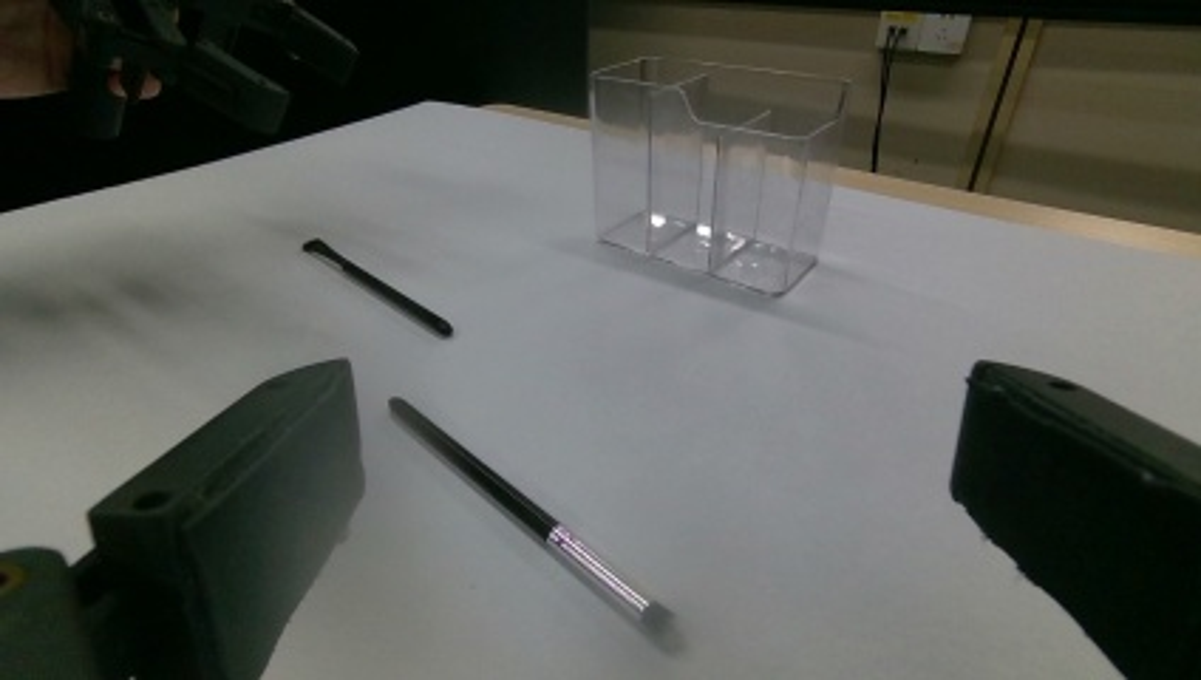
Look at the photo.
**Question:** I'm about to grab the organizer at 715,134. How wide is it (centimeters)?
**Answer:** ~13.0 cm

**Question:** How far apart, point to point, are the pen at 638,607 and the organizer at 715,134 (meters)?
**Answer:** ~0.222 m

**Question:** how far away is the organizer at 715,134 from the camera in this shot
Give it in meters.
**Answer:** ~0.303 m

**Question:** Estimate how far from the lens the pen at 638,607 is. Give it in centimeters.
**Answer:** ~18.1 cm

